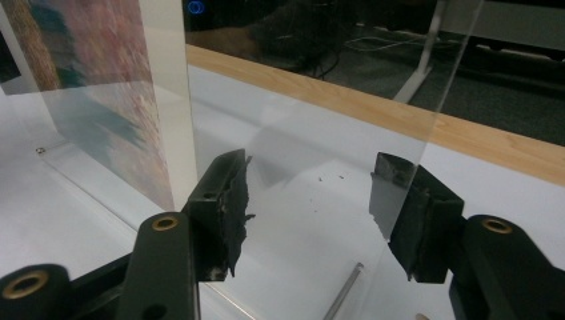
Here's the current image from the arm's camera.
Of the point at (x=505, y=51) and the point at (x=73, y=251), is the latter farther from the camera? (Y/N)
N
Of the point at (x=435, y=132) and the point at (x=405, y=298), is the latter farther from the camera? (Y/N)
N
How far off is the point at (x=73, y=251) from the point at (x=435, y=132)? Measure in cm. Answer in a sentence.
The point at (x=435, y=132) and the point at (x=73, y=251) are 36.7 cm apart.
camera to the point at (x=48, y=202) distance pls
Measure in cm. Answer in a sentence.
Along the camera's viewing axis, the point at (x=48, y=202) is 26.1 cm out.
From where this photo was taken, how far away is the point at (x=549, y=190)? Measure in cm. Answer in a sentence.
From where the picture was taken, the point at (x=549, y=190) is about 24.4 cm away.
I want to know how far the point at (x=519, y=178) is from the camera. Measure in cm. Answer in a sentence.
The distance between the camera and the point at (x=519, y=178) comes out to 25.4 cm.
If you measured straight from the point at (x=48, y=202) to the point at (x=549, y=190) with a ruler, what would you get? Measure in cm. Answer in a sentence.
Measured in 3D, the distance from the point at (x=48, y=202) to the point at (x=549, y=190) is 43.9 cm.
